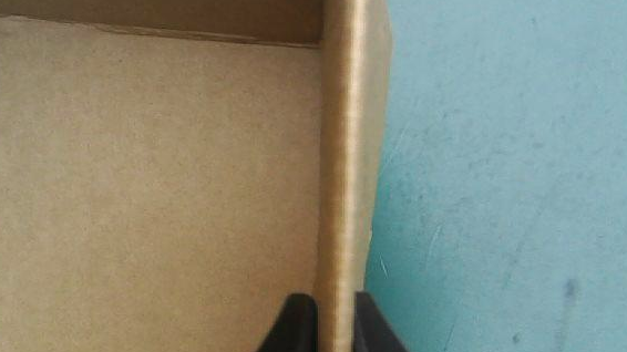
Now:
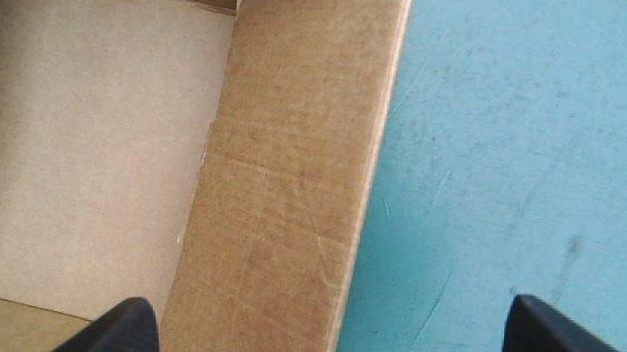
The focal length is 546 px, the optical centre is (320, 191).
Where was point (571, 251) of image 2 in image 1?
[568, 294]
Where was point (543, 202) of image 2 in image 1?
[534, 248]
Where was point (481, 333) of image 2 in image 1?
out of view
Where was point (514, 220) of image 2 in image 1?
[508, 269]
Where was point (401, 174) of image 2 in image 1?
[394, 233]
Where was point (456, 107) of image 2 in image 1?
[440, 166]
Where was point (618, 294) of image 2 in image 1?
[621, 334]
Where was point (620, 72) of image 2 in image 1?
[590, 119]
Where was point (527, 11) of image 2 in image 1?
[495, 73]
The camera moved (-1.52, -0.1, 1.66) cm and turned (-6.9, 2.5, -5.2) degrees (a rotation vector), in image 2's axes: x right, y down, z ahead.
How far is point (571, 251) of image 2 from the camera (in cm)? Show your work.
Same point in image 1: (568, 294)
Lens distortion: small
Corrected for the turn = (568, 294) rotated by (6.9, -2.5, 5.2) degrees = (529, 246)
Disparity in x = 529 − 571 = -42 px
Pixels from centre = 529 − 320 = 209 px
Depth = (focal length × move right − pixels from centre × move ahead) ÷ disparity = (546 × (-1.52) − 209 × 1.66) ÷ (-42) = (-829.92 − 346.94) ÷ (-42) = -1176.86 ÷ (-42) = 28.0 cm
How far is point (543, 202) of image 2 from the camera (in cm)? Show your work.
Same point in image 1: (534, 248)
Lens distortion: small
Corrected for the turn = (534, 248) rotated by (6.9, -2.5, 5.2) degrees = (503, 199)
Disparity in x = 503 − 543 = -40 px
Pixels from centre = 503 − 320 = 183 px
Depth = (focal length × move right − pixels from centre × move ahead) ÷ disparity = (546 × (-1.52) − 183 × 1.66) ÷ (-40) = (-829.92 − 303.78) ÷ (-40) = -1133.7 ÷ (-40) = 28.3 cm
